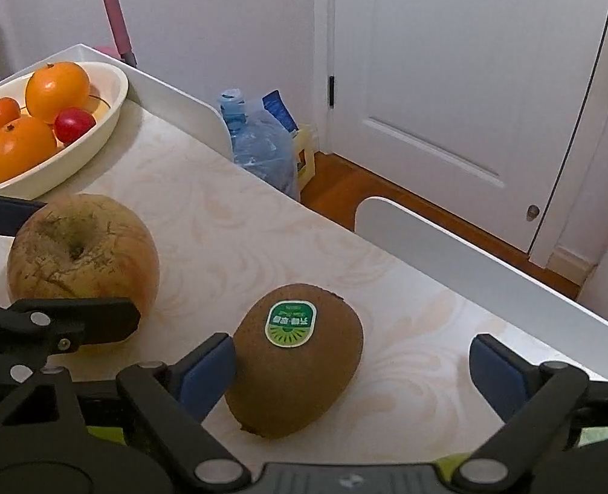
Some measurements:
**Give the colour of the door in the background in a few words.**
White

**Which object, the surface at (170, 93) or the surface at (450, 441), has more distance to the camera?**
the surface at (170, 93)

**Along the viewing direction, how far away is the surface at (192, 31) in cm? Round it.**
101 cm

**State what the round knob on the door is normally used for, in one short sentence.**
It is used to open and close the door.

**How far does the camera sit from the surface at (324, 322) in cm? Round it.**
17 cm

**Give me the depth of the kiwi at (295, 361). In cm, please. Round it.**
16 cm

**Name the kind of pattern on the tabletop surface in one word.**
Swirls

